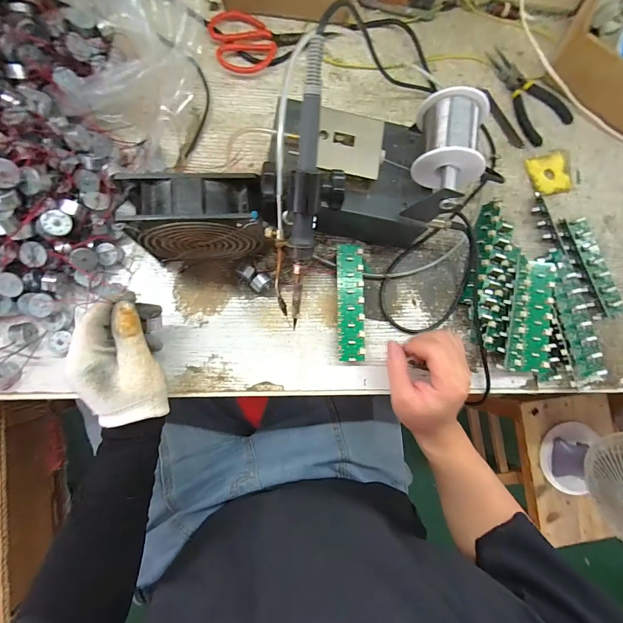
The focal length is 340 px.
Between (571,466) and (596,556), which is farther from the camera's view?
(596,556)

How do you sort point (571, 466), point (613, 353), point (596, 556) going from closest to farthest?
point (613, 353), point (571, 466), point (596, 556)

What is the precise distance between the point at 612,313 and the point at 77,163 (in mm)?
655

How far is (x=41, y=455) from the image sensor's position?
0.593 m

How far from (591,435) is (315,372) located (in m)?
0.694

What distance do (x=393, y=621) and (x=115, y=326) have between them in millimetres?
312

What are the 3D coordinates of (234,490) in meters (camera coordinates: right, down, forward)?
(-0.099, 0.231, 0.425)

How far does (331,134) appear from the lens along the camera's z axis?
0.333 meters

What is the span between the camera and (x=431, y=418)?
0.340m

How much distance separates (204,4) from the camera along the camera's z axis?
42.5 centimetres

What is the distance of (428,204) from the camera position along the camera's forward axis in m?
0.328

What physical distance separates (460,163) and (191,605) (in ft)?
1.466

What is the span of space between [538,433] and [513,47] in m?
0.715

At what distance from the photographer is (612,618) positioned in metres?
0.238

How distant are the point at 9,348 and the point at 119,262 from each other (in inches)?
5.16

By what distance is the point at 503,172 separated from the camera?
17.95 inches

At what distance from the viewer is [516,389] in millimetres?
413

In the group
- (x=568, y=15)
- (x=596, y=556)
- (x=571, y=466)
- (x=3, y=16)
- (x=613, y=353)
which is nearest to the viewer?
(x=3, y=16)

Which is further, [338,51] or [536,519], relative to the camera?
[536,519]

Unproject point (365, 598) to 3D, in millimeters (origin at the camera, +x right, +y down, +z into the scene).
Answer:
(41, 220, 250)

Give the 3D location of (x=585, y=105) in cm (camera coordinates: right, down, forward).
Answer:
(37.8, -28.3, 47.3)

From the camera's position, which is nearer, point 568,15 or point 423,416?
point 423,416

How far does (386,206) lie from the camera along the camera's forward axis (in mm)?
357
